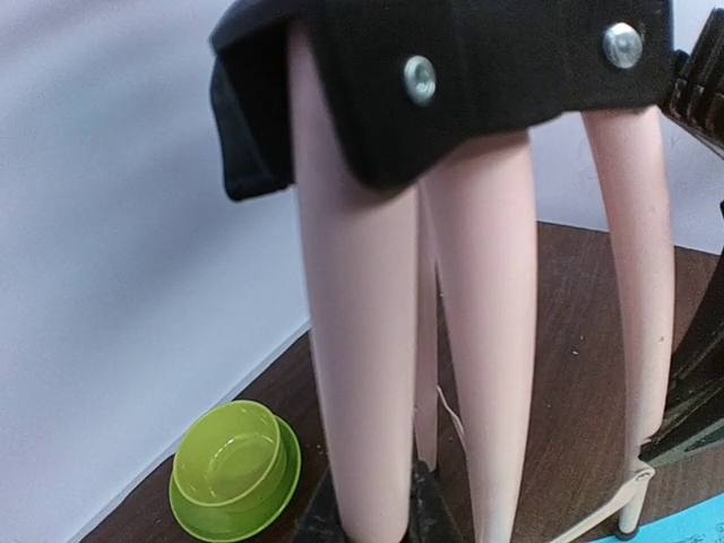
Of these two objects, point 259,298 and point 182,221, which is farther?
point 259,298

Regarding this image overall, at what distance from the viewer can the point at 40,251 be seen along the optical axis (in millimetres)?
270

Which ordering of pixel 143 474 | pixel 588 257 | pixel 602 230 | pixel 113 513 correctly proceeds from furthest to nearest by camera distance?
1. pixel 602 230
2. pixel 588 257
3. pixel 143 474
4. pixel 113 513

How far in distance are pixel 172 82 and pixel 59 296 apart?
254 millimetres

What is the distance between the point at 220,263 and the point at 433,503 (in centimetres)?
41.2

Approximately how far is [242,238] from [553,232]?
44.2cm

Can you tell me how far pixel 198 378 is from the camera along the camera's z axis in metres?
0.423

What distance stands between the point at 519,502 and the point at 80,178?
1.600 feet

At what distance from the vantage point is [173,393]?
401 mm

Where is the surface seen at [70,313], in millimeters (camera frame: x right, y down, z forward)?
(-304, 31, 302)

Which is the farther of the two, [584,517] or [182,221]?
[182,221]

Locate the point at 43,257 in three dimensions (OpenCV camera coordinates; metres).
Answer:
(-0.317, -0.025, 0.273)

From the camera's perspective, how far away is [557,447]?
27.8cm

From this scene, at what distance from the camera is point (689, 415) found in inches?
3.46

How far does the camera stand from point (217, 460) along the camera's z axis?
1.085 ft

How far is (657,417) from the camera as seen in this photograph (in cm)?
9.4

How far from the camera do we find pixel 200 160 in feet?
1.258

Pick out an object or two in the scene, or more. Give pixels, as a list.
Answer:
- stand leg (356, 341)
